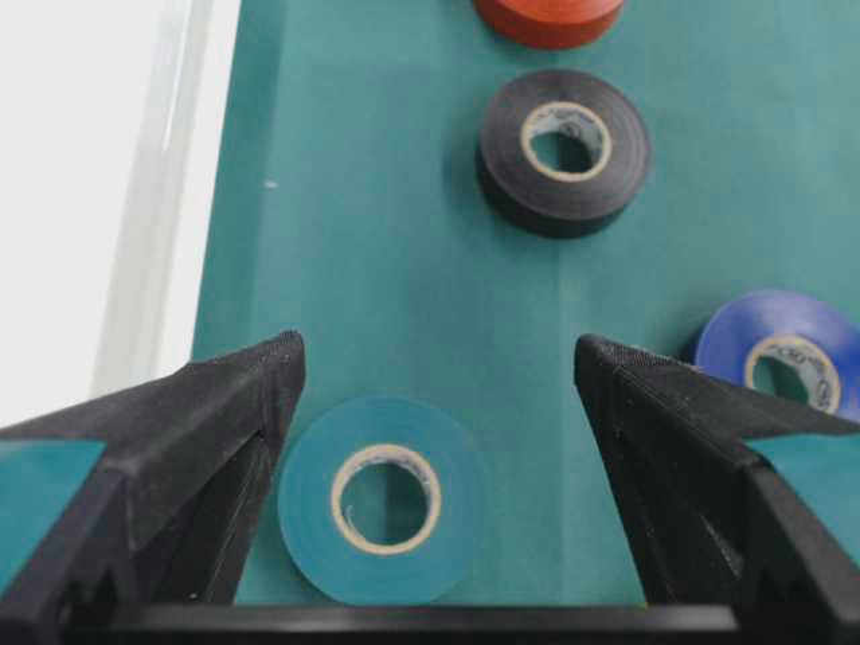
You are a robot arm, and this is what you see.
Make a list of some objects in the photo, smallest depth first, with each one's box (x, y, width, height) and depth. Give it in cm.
- blue tape roll: [278, 398, 208, 207], 30.1 cm
- blue tape roll: [695, 290, 165, 131], 32.8 cm
- black tape roll: [478, 70, 172, 168], 33.8 cm

